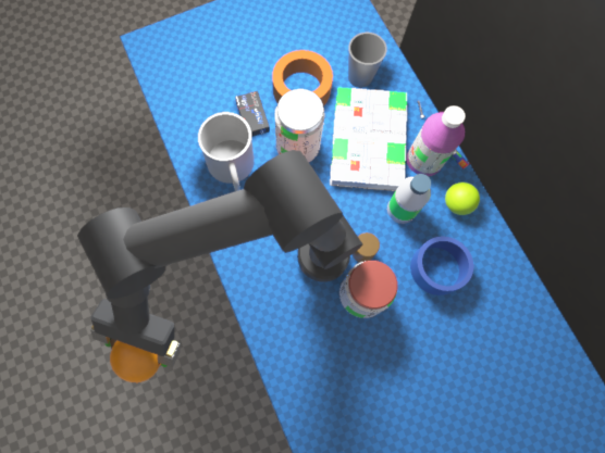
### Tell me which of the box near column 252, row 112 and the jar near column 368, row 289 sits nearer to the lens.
the jar

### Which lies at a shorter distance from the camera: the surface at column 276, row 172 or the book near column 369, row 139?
the surface at column 276, row 172

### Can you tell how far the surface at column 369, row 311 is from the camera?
about 30.9 inches

